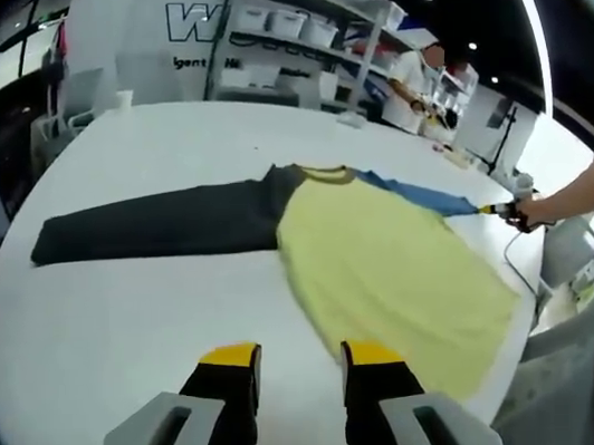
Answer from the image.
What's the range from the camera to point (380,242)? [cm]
30.4 cm
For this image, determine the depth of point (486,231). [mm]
461 mm
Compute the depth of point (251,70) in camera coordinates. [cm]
193.4 cm
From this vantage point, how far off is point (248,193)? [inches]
12.8 in
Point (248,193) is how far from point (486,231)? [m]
0.567 m
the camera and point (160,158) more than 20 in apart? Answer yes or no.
no
